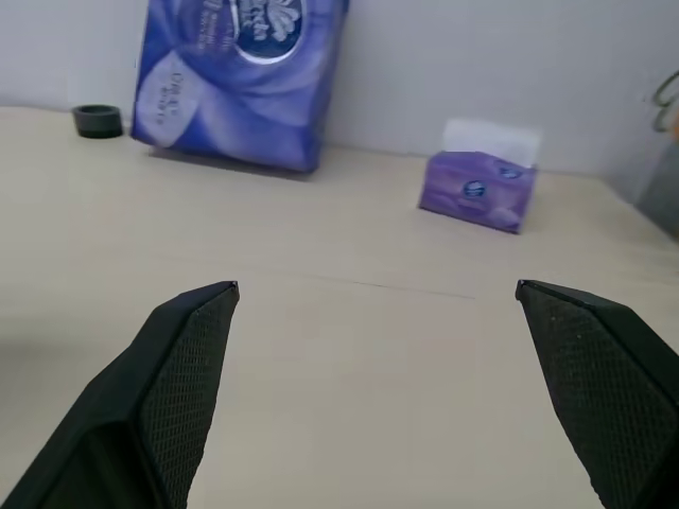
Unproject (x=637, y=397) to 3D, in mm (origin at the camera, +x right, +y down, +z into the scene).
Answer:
(47, 22, 64)

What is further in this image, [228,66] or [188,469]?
[228,66]

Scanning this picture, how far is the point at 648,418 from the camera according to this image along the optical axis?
0.201 feet

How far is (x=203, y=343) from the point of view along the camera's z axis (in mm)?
80

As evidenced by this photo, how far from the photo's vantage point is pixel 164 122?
1.767ft

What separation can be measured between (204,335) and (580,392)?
72 mm

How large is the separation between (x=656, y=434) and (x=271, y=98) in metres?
0.528

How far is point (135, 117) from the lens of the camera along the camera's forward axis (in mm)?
543

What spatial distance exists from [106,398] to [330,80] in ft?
1.875

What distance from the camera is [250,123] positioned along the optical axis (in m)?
0.529

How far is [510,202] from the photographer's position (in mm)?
473

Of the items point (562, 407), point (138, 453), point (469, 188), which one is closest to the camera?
point (138, 453)

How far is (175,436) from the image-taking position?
6.7 cm

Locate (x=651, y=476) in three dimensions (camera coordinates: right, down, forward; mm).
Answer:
(47, 33, 61)

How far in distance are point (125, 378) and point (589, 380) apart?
79 millimetres

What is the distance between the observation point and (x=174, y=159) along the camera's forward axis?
22.51 inches

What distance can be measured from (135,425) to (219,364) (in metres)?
0.033

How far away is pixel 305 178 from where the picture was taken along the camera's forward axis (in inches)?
22.12

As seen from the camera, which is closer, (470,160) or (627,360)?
(627,360)

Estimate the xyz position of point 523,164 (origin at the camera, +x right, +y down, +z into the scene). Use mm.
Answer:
(232, -110, 510)

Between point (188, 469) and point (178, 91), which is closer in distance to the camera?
point (188, 469)

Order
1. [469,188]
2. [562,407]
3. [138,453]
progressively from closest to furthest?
[138,453] < [562,407] < [469,188]

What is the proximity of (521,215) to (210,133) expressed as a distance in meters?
0.393
